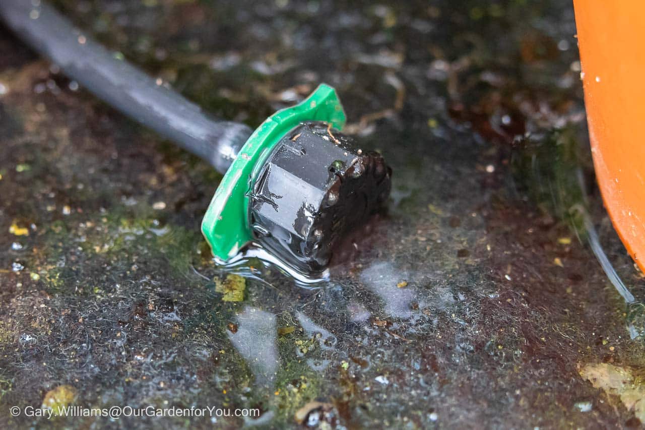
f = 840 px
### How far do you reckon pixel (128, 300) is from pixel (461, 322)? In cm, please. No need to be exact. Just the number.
4

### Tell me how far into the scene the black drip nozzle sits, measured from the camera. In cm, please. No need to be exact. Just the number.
10

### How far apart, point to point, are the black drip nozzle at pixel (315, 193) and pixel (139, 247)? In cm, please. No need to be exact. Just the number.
3

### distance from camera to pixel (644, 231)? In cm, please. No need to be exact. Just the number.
10

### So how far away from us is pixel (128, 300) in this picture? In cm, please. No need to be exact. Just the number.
11

